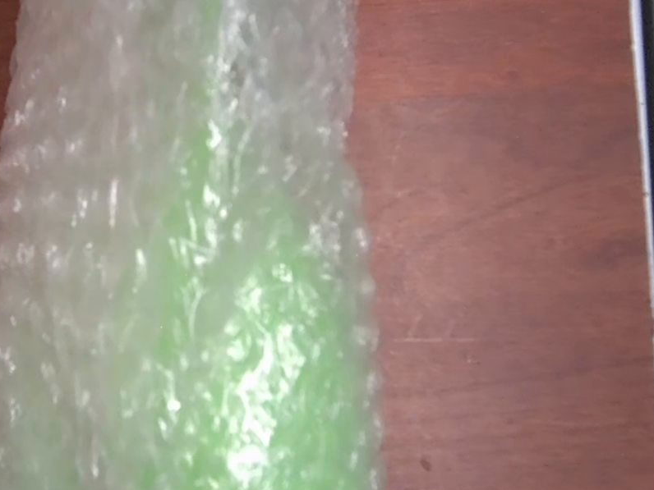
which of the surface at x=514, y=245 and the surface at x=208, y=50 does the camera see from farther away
the surface at x=514, y=245
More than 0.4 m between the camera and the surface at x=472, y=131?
nope
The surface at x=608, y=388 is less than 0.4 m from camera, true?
yep
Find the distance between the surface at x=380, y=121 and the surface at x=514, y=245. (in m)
0.053 m
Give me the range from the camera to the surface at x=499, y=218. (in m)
0.191 m
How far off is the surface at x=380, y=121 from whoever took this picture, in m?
0.184 m
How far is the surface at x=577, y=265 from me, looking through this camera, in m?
0.196 m
